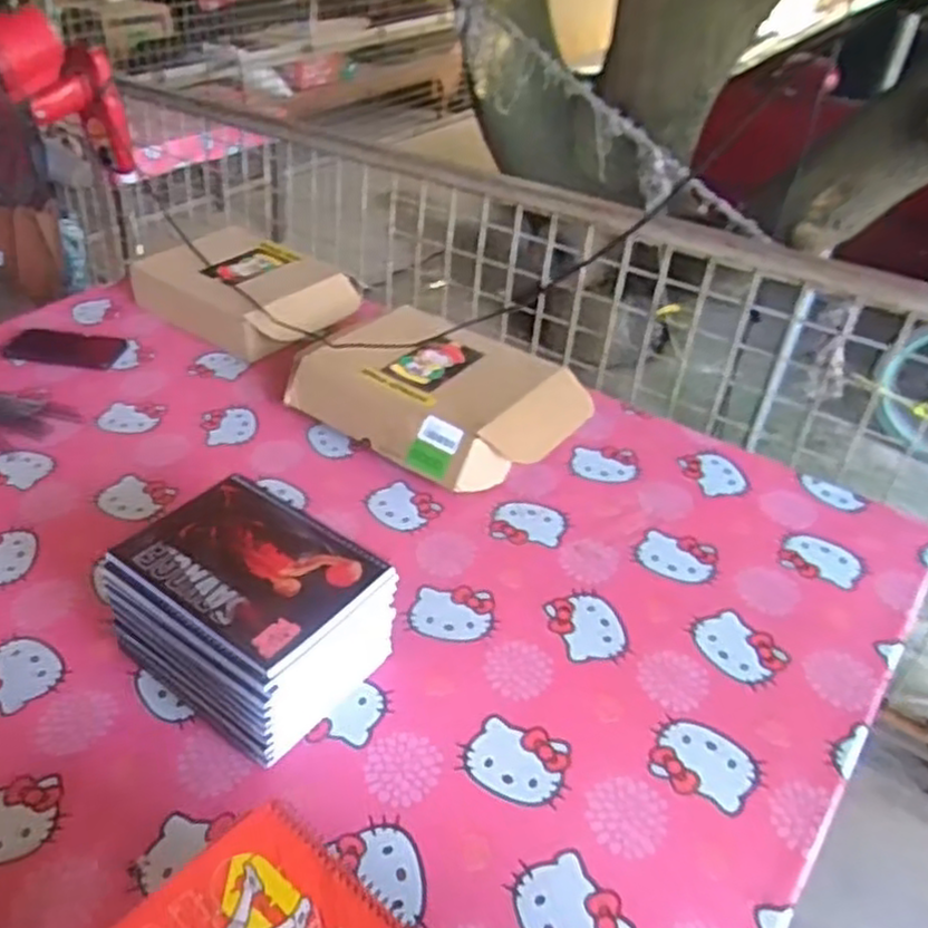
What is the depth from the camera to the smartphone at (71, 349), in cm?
118.4
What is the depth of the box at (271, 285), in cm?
124.6
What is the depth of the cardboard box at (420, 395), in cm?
102.4
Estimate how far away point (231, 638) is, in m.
0.651
